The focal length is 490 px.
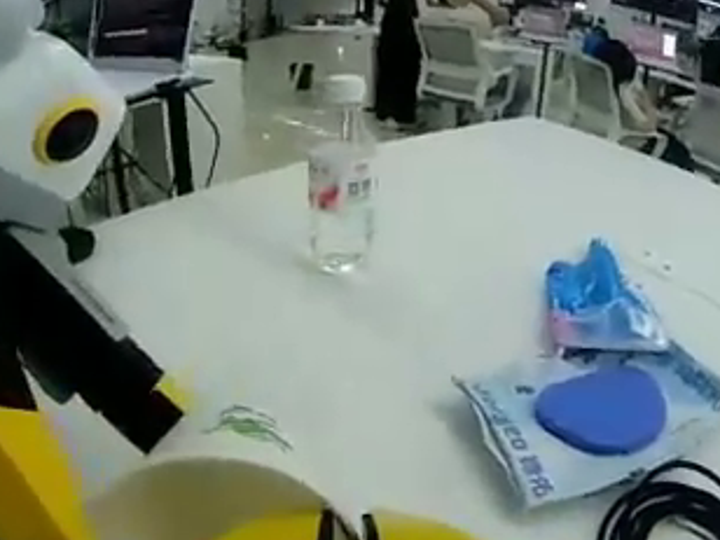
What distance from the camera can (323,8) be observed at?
5.426 m

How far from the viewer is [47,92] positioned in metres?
0.126

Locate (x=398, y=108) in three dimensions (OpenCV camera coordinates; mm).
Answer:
(300, -1248, 3667)

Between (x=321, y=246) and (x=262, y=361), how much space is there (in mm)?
136

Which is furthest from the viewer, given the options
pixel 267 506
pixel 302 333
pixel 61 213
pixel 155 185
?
pixel 155 185

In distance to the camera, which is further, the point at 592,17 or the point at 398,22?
the point at 398,22

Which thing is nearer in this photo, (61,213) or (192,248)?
(61,213)

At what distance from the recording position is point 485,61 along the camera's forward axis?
2765mm

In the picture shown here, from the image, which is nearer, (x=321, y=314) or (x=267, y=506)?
(x=267, y=506)

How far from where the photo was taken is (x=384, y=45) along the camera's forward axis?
351.2 cm

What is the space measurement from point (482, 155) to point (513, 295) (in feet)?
1.459

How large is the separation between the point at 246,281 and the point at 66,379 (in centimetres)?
27.4

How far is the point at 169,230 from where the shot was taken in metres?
0.527

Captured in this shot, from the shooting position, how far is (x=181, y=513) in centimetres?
10.2

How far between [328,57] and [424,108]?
1978 millimetres

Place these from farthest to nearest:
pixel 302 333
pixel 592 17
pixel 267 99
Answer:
pixel 267 99 → pixel 592 17 → pixel 302 333

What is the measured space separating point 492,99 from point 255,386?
9.809 ft

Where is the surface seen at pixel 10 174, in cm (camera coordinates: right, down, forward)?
(-11.2, -3.3, 12.9)

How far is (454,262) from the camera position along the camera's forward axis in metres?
0.489

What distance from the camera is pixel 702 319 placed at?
420mm

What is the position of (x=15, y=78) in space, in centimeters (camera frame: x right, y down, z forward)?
(-10.7, -6.2, 11.9)

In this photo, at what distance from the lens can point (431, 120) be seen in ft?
11.761

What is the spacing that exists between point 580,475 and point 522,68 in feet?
11.823
